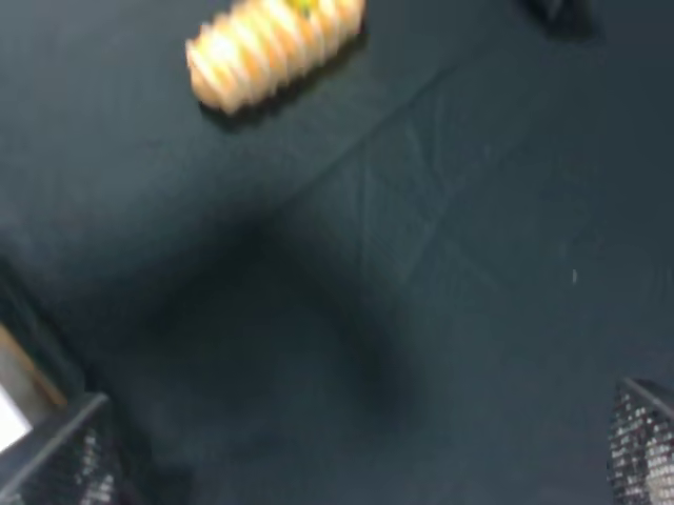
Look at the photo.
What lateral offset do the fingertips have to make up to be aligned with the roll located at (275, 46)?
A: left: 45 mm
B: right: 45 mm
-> A: left: 45 mm
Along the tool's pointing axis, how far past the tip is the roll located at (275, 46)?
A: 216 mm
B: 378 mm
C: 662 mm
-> B: 378 mm
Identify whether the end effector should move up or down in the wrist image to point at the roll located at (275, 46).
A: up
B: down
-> A: up
